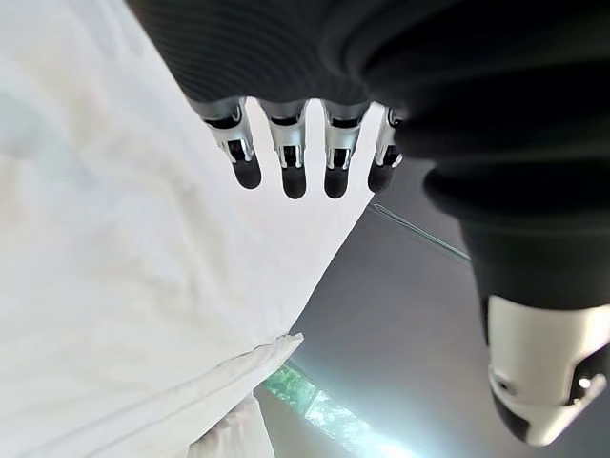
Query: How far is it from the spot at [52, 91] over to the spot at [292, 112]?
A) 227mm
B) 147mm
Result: B
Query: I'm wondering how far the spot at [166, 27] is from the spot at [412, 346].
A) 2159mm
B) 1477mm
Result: B
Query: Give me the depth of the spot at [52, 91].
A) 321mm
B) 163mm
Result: B
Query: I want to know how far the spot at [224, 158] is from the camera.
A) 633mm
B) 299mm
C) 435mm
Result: B
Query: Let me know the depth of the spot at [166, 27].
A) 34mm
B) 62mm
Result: B
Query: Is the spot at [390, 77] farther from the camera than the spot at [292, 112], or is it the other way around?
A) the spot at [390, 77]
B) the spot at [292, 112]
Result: B
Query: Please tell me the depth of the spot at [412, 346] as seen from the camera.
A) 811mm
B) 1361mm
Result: B
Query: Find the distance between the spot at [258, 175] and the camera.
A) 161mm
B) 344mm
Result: A
